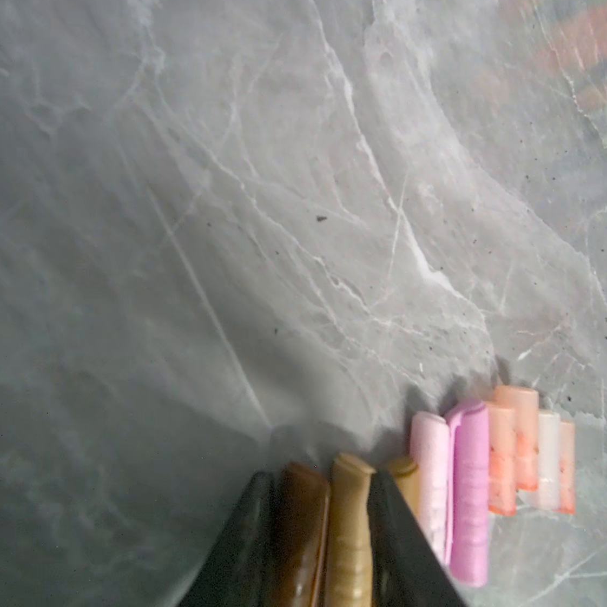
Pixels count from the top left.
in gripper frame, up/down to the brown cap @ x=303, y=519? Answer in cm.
0.2 cm down
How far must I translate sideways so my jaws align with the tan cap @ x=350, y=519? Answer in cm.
0.6 cm to the right
